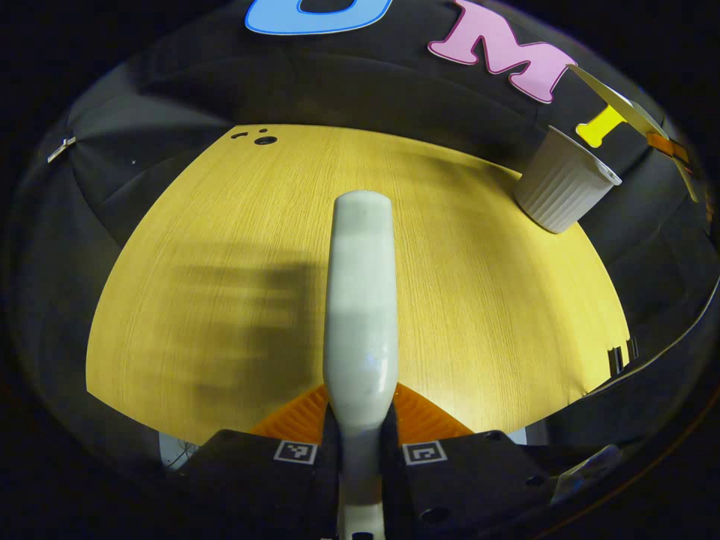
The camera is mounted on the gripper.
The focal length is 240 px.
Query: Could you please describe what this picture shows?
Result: A gripper with orange fingers holds a smooth, pale, handle-like object over a wooden table, with a whitish ribbed container to the right and colourful letters on a dark backdrop behind.
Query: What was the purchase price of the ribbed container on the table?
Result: The photo cannot show that.
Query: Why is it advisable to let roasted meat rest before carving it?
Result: Resting allows the juices to redistribute, so that the meat remains moist when it is cut.
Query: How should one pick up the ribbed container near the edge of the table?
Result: Grip it gently by its sides and lift it straight up, keeping it upright.
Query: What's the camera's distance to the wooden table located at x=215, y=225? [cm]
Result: 30.3
